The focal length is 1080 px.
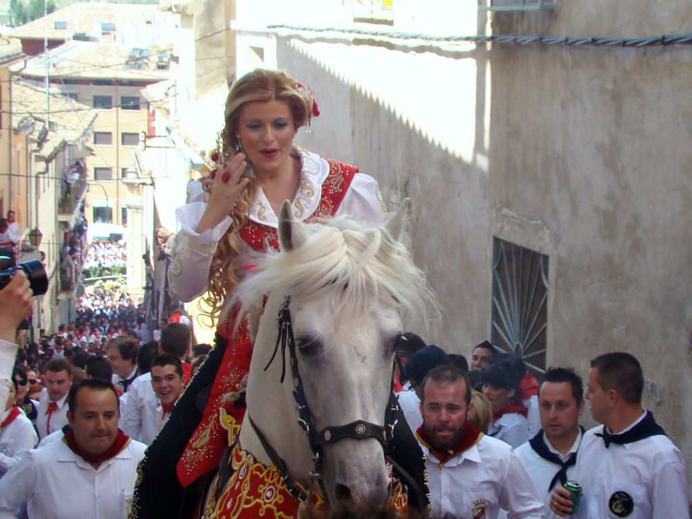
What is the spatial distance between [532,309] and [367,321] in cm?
673

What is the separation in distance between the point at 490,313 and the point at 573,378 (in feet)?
15.8

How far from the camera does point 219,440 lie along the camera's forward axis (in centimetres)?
384

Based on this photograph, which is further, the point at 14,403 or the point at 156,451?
the point at 14,403

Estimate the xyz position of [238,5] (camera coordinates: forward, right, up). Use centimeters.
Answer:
(2200, -220, 519)

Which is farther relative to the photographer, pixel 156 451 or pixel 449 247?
pixel 449 247

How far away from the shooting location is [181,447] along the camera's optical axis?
13.2 feet

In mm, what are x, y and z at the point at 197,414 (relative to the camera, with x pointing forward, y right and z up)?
(4117, -566, -592)

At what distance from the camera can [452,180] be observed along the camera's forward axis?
1148 centimetres

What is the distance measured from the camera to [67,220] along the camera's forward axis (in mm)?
52031

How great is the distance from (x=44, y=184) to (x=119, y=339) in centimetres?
3719

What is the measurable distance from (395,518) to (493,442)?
259cm

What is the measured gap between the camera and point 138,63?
67062 mm

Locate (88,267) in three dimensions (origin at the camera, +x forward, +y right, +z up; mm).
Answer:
(69250, -16556, -499)

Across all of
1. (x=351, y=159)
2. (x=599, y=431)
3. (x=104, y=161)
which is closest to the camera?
(x=599, y=431)

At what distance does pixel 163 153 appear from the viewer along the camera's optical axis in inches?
1593

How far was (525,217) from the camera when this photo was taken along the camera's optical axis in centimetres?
961

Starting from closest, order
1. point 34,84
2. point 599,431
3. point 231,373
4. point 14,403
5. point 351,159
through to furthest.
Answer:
point 231,373
point 599,431
point 14,403
point 351,159
point 34,84

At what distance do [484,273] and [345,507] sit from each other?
27.3 ft

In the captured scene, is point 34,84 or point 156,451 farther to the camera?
point 34,84

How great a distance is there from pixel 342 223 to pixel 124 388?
705 centimetres

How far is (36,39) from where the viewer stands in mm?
73625

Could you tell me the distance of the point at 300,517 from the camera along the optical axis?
2963 millimetres
